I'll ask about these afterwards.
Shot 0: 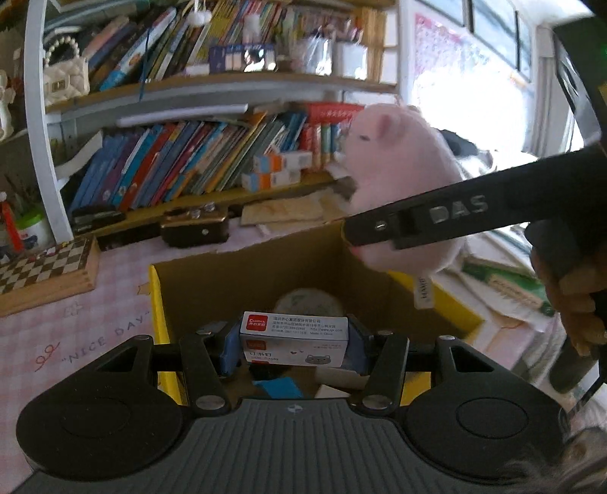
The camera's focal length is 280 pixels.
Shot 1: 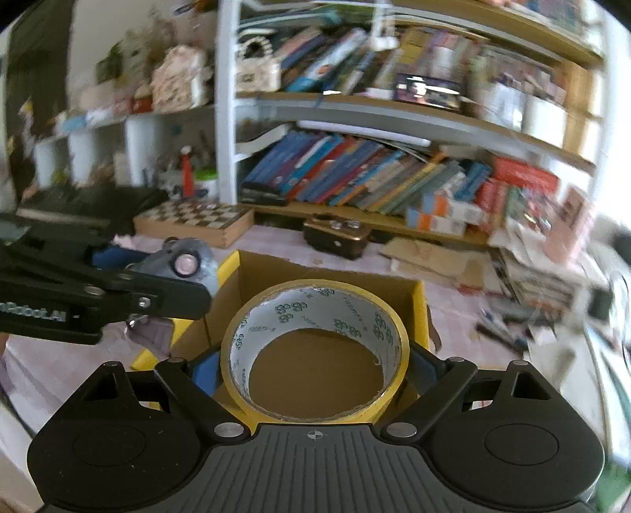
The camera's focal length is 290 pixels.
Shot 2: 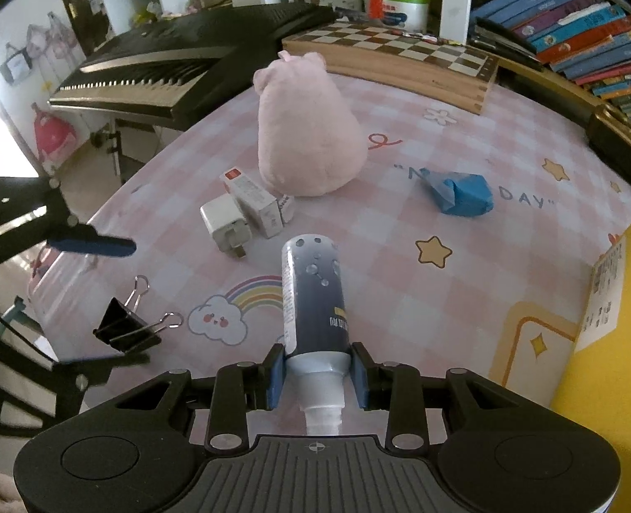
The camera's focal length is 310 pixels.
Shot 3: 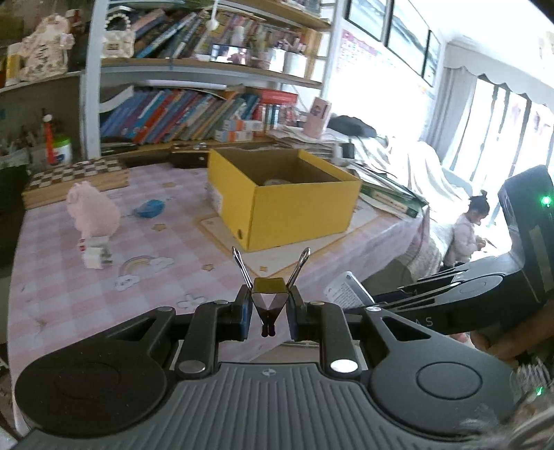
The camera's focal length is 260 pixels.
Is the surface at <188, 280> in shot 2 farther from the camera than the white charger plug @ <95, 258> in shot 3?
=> no
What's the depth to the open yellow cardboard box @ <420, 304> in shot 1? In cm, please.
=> 30.2 cm
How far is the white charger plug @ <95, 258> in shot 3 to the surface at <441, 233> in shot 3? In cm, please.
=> 183.9 cm
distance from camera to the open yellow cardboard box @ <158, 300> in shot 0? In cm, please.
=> 23.1 cm
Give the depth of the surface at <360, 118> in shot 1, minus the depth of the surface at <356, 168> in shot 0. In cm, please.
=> 53.5 cm
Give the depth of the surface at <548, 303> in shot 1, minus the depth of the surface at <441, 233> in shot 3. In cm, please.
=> -101.9 cm
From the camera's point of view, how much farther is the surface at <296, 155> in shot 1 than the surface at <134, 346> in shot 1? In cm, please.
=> 35.8 cm
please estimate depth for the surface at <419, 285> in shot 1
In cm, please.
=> 33.3 cm
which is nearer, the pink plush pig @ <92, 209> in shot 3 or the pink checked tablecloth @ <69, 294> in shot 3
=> the pink checked tablecloth
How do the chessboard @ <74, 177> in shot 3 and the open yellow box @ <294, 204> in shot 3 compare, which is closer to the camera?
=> the open yellow box
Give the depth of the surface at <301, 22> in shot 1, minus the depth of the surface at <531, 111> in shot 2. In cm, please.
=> 16.6 cm
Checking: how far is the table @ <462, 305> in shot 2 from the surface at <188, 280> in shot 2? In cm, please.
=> 18.5 cm
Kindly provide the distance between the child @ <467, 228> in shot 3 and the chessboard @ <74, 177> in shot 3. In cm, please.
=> 202.0 cm
